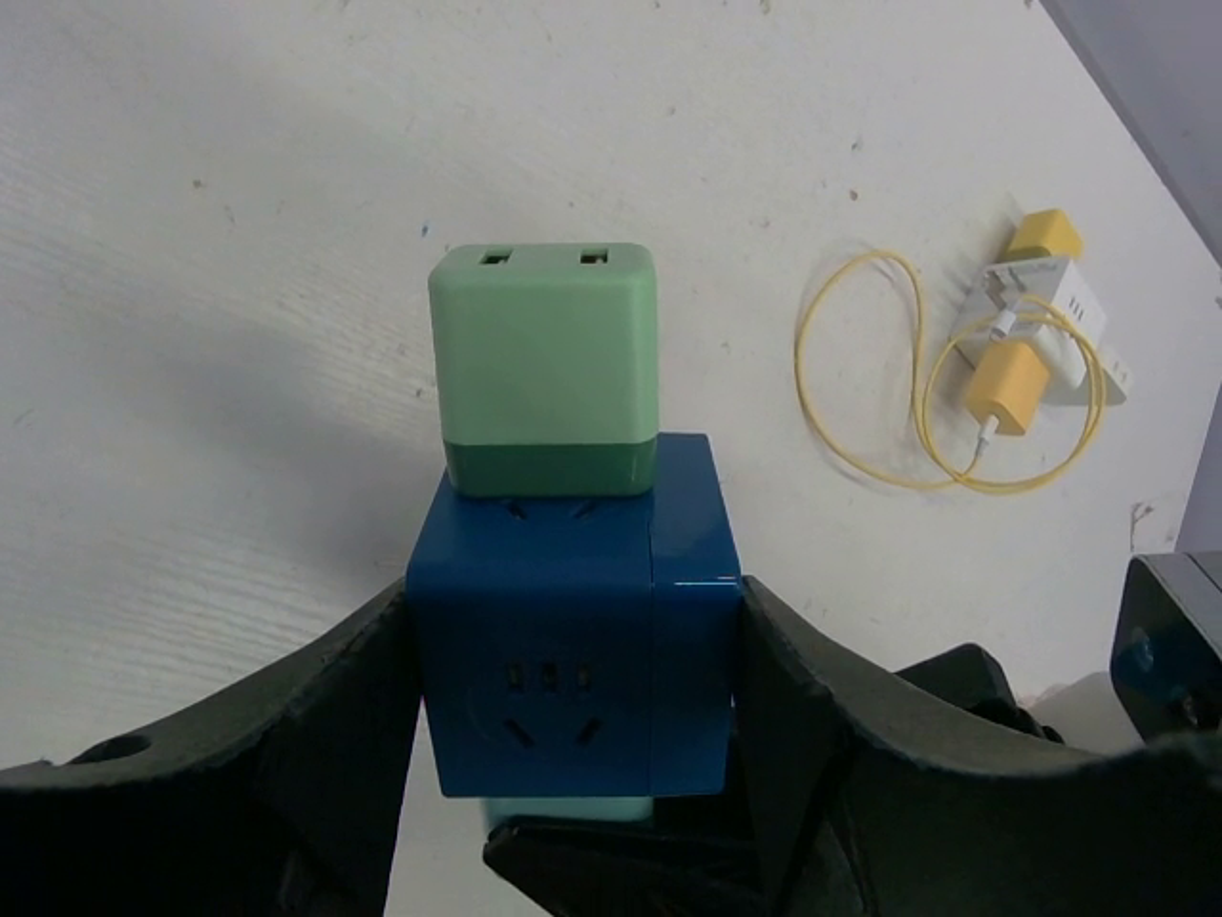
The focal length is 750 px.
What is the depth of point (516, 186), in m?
0.308
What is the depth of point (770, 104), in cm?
37.6
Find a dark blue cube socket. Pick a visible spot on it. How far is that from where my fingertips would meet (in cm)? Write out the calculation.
Where the fingertips would meet: pixel (582, 587), depth ≈ 14.8 cm
Dark blue cube socket: pixel (575, 619), depth ≈ 12.8 cm
Forward = object depth - fingertip depth = 12.8 - 14.8 = -2.0 cm
Right of the fingertips ≈ 0.0 cm
Down from the fingertips ≈ 0.2 cm
Straight-line distance = sqrt(forward^2 + right^2 + down^2) = sqrt((-2.0)^2 + 0.0^2 + 0.2^2) = 2.0 cm
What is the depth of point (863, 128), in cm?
41.4
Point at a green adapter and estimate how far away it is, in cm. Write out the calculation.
Position in the image: (545, 329)
Edges: (544, 245), (544, 495)
Apparent span = 495 - 245 = 250 px
True span ≈ 4.7 cm
Distance = focal length * true span / apparent span = 750 * 4.7 / 250 = 14.1 cm
